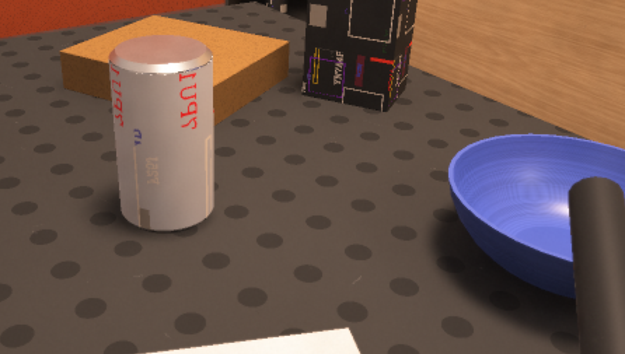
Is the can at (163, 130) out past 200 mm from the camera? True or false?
true
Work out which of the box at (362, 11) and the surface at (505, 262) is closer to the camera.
surface at (505, 262)
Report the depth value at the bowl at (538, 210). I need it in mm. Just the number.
494
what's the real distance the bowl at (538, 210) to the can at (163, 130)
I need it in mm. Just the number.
274
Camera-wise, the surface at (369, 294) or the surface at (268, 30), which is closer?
surface at (369, 294)
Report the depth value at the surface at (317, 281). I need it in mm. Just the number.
416
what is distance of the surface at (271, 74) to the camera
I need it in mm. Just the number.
679
